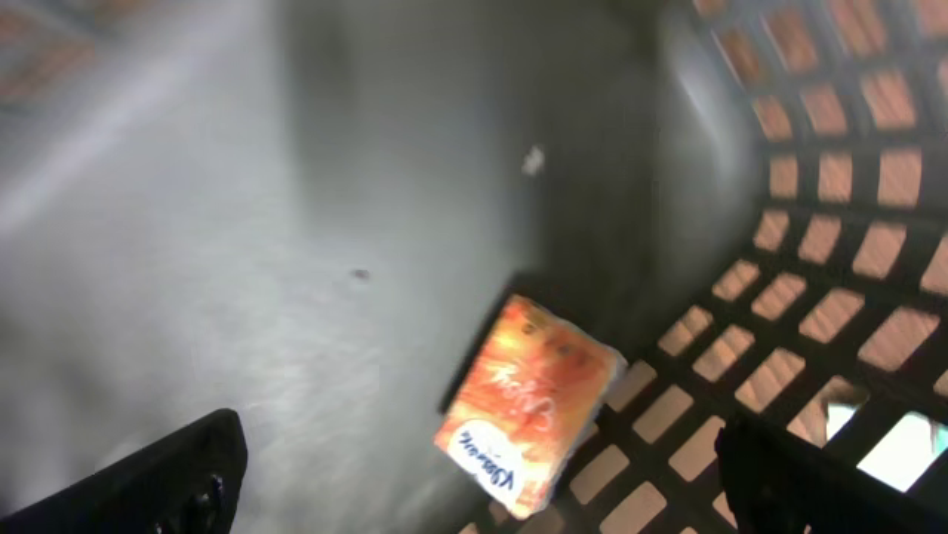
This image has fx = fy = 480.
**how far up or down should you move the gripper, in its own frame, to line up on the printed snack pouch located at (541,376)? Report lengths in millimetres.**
49 millimetres down

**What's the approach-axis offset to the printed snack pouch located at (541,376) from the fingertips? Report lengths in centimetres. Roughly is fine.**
8 centimetres

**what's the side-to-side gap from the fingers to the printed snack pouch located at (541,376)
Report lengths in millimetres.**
26 millimetres right

